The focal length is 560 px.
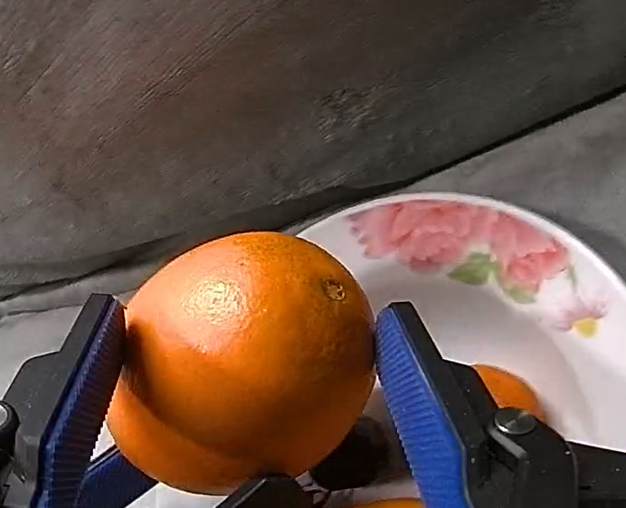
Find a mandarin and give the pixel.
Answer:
[507,390]

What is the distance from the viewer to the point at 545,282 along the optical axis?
147mm

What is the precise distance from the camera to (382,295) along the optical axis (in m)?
0.190

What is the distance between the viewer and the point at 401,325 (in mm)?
113

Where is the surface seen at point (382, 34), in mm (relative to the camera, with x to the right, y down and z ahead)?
(21, -62, 152)

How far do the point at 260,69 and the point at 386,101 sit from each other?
0.044m

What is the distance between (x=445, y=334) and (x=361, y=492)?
0.059 meters

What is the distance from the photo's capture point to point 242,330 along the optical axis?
0.383 ft

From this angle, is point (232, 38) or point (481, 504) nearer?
point (481, 504)

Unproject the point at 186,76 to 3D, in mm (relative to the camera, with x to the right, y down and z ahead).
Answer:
(-38, -54, 160)

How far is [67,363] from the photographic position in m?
0.091

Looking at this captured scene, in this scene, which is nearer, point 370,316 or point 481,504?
point 481,504

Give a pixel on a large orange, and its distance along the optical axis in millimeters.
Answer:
(249, 358), 115 millimeters

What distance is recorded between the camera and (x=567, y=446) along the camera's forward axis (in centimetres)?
7.7

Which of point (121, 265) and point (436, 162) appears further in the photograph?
point (121, 265)

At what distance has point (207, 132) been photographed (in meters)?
0.185

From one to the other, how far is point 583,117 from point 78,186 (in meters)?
0.194

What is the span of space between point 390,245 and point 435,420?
102 mm

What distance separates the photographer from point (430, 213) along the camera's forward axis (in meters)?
0.171
